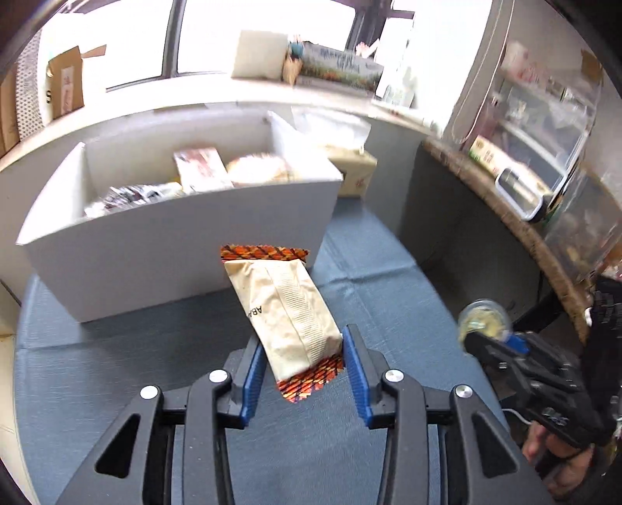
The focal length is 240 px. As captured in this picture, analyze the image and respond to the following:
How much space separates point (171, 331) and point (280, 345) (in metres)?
0.15

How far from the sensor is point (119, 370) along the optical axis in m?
0.16

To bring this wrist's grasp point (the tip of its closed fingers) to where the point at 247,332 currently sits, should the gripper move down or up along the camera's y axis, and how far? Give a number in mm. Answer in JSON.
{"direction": "down", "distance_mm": 25}

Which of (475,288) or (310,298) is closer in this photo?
(310,298)

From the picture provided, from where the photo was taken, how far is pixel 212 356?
19.3cm

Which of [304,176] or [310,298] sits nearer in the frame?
[310,298]

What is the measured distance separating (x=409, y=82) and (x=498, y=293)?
99.8 cm

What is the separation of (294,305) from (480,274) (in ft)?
3.99

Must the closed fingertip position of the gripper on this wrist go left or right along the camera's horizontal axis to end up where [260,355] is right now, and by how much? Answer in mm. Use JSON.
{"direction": "left", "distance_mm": 19}

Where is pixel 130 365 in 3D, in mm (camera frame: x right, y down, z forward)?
(-164, 89, 163)

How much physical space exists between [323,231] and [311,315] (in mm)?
151

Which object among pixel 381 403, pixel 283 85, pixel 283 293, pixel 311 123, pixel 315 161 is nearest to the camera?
pixel 381 403

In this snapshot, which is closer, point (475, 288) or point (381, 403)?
point (381, 403)

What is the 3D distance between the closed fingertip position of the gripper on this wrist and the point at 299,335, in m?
0.03

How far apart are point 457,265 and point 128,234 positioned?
1326mm

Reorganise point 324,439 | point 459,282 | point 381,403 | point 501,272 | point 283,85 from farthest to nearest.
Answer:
point 459,282
point 501,272
point 283,85
point 324,439
point 381,403

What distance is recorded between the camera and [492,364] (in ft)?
0.39

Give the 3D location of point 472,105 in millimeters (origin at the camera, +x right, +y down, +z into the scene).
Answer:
(466, -464, 430)

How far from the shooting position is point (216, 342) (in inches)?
8.01

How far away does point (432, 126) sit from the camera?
1.767 ft

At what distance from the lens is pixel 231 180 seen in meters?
0.25

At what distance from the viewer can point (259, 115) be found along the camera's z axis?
0.974 ft

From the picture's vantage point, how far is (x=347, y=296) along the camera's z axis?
10.59 inches

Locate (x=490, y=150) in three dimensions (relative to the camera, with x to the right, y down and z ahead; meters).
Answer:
(0.509, -0.330, 0.455)

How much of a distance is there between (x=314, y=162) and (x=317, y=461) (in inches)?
11.01

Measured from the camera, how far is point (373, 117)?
1.424 feet

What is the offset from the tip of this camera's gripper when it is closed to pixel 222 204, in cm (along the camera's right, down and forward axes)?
(-6.4, -8.4, 3.6)
